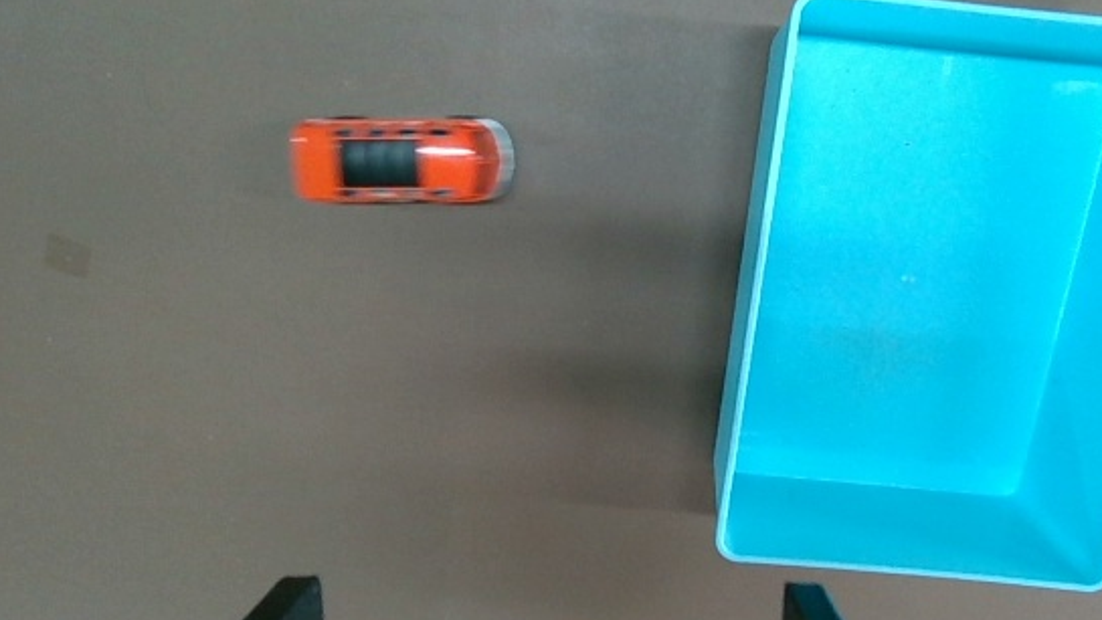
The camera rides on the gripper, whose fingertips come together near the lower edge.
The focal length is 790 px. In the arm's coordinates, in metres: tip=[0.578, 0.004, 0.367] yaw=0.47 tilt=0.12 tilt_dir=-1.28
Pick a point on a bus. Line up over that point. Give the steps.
Bus: at (399, 162)
Spot straight below the gripper: (600, 281)
Error right in the image ≈ -0.109 m
Error up in the image ≈ 0.082 m
Image right, in the arm's axes = (cos(yaw), sin(yaw)) = (cos(0.47), sin(0.47)) = (0.892, 0.453)
Image up, in the arm's axes = (-sin(yaw), cos(yaw)) = (-0.453, 0.892)
Move = error right * image right + error up * image up = -0.109 * (0.892, 0.453) + 0.082 * (-0.453, 0.892) = (-0.134, 0.024) m
New position = tip + move = (0.578, 0.004) + (-0.134, 0.024) = (0.444, 0.028) m
Distance to move = sqrt((-0.134)^2 + 0.024^2) = 0.136 m
Lined up before the move (within 0.02 m)? 0.136 >= 0.02, so no
